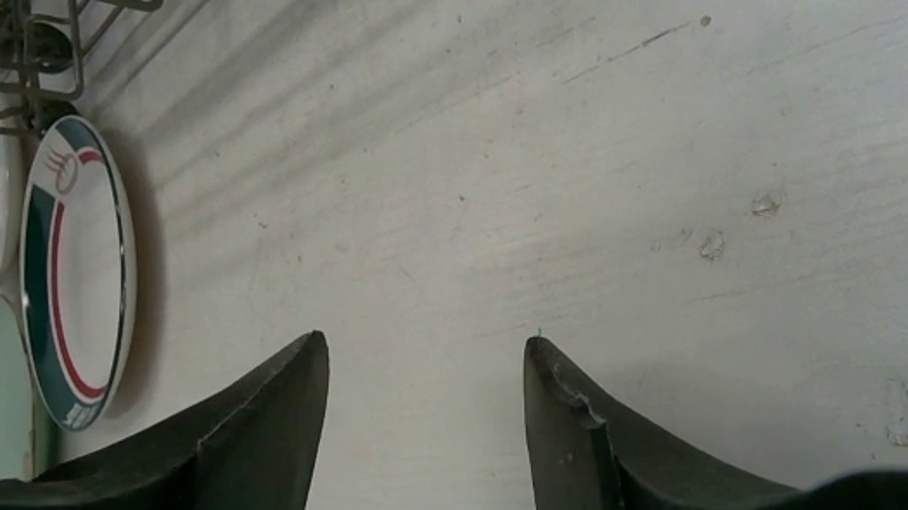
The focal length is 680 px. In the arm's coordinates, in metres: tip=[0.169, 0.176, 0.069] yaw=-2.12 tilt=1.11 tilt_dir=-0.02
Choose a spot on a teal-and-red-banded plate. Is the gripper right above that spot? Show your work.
Teal-and-red-banded plate: at (78, 230)
Where the gripper would land: (579, 339)
Error right in the picture ≈ -0.403 m
Error up in the picture ≈ 0.045 m
Picture right, in the arm's axes = (cos(yaw), sin(yaw)) = (cos(-2.12), sin(-2.12)) = (-0.522, -0.853)
Picture up, in the arm's axes = (-sin(yaw), cos(yaw)) = (0.853, -0.522)
Move = error right × picture right + error up × picture up = -0.403 × (-0.522, -0.853) + 0.045 × (0.853, -0.522) = (0.249, 0.320) m
Goal = tip + move = (0.169, 0.176) + (0.249, 0.320) = (0.418, 0.496) m
Distance to move = √(0.249² + 0.320²) = 0.405 m
Lined up (within 0.02 m)? 0.405 ≥ 0.02, so no
